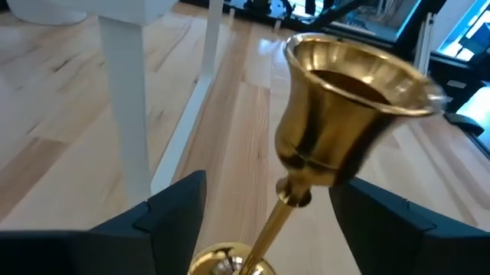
How far is the cup located at column 344, row 114 from the fingertips, broken down into sideways, up-down and forward-back? (Unit: cm) A rough figure will do. Answer: The fingertips will meet the cup located at column 344, row 114 after a gripper-frame move of 1 centimeter right, 4 centimeters up and 5 centimeters back.
